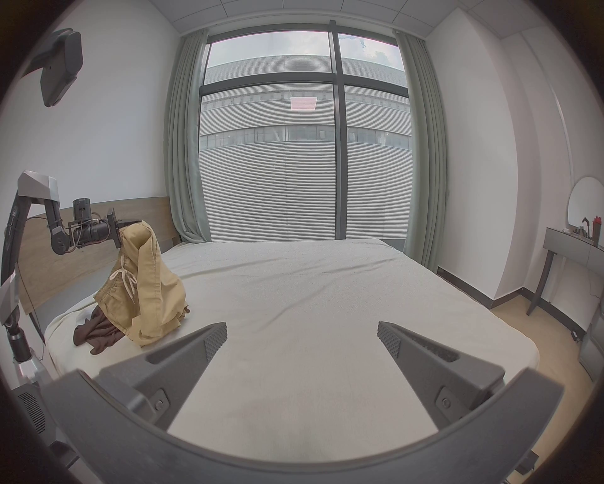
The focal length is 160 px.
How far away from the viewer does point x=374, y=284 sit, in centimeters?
About 70.3 cm.
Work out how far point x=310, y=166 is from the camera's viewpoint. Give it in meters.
About 1.470 m.
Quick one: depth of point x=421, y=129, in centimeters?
About 114.1 cm.
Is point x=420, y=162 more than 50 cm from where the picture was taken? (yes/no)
Yes.
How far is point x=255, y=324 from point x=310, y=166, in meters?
About 1.413 m.
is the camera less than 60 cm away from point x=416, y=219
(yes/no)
No.
